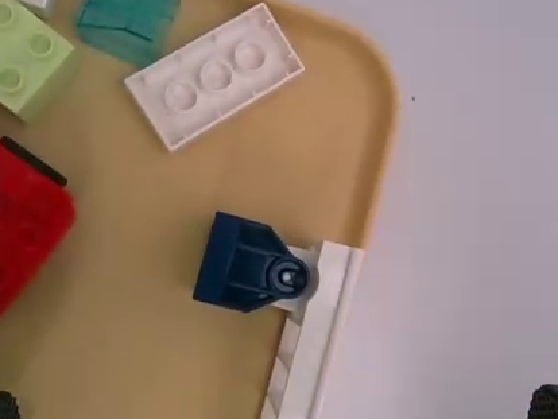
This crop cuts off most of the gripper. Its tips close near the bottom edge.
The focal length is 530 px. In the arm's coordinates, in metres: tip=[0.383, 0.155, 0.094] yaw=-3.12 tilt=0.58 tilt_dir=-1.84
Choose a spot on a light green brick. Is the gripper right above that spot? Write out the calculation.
Light green brick: at (8, 53)
Where the gripper would land: (220, 341)
Error right in the picture ~ -0.076 m
Error up in the picture ~ 0.104 m
Picture right, in the arm's axes = (cos(yaw), sin(yaw)) = (cos(-3.12), sin(-3.12)) = (-1.000, -0.022)
Picture up, in the arm's axes = (-sin(yaw), cos(yaw)) = (0.022, -1.000)
Move = error right * picture right + error up * picture up = -0.076 * (-1.000, -0.022) + 0.104 * (0.022, -1.000) = (0.078, -0.102) m
Goal = tip + move = (0.383, 0.155) + (0.078, -0.102) = (0.461, 0.053) m
Length of the move = sqrt(0.078**2 + (-0.102)**2) = 0.128 m
Lined up (within 0.02 m)? 0.128 >= 0.02, so no
